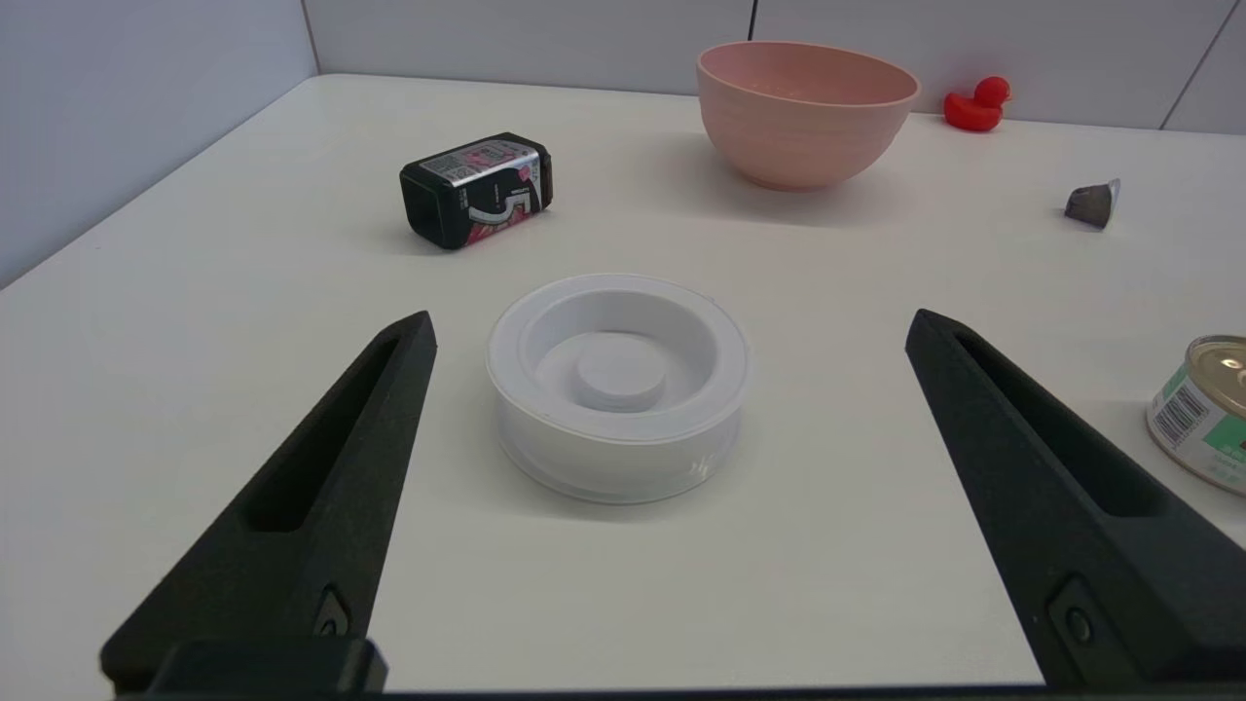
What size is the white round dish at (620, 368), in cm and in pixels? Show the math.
Actual size ≈ 9.1 cm
Opposite edges: (496, 388), (745, 388)
Apparent size = 745 - 496 = 249 px
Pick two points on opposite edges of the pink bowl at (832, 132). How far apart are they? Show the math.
Actual size ≈ 12.7 cm
Opposite edges: (702, 113), (904, 118)
Apparent size = √((904 - 702)² + (118 - 113)²) = 202 px
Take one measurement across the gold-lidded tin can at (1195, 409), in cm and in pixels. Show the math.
Actual size ≈ 5.8 cm
Opposite edges: (1195, 339), (1195, 474)
Apparent size = 474 - 339 = 135 px
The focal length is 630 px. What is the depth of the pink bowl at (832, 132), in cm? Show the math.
Depth = focal length × actual size / apparent size = 630 × 12.7 / 202 = 39.6 cm
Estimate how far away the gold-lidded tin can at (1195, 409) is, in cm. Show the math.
Depth = focal length × actual size / apparent size = 630 × 5.8 / 135 = 27.1 cm
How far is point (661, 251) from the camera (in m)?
0.371
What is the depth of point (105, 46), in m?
0.360
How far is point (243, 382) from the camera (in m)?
0.268
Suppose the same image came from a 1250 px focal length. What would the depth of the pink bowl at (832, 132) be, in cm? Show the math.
Depth = focal length × actual size / apparent size = 1250 × 12.7 / 202 = 78.6 cm
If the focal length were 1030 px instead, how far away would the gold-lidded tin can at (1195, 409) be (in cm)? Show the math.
Depth = focal length × actual size / apparent size = 1030 × 5.8 / 135 = 44.3 cm
